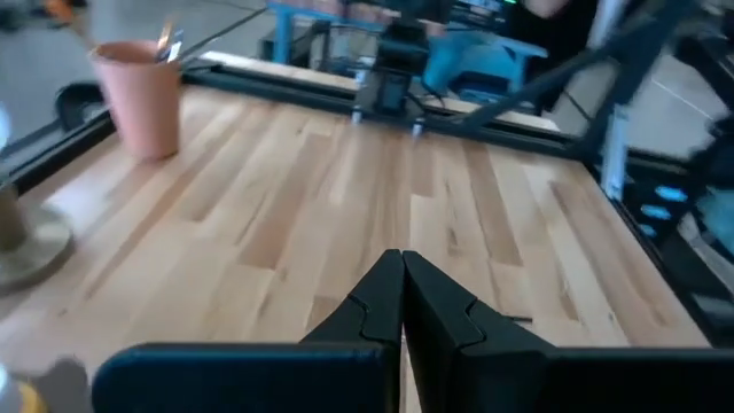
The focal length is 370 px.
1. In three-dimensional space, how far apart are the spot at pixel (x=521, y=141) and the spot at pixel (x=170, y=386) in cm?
70.6
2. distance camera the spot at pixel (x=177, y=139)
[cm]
47.6
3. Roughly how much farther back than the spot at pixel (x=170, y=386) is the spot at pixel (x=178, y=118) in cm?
42.4
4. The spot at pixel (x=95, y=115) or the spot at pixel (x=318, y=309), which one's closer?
spot at pixel (x=318, y=309)
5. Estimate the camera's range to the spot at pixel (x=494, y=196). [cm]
53.3
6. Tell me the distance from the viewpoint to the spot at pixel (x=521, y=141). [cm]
66.3
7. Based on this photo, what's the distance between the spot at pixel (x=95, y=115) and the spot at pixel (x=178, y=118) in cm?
13.4
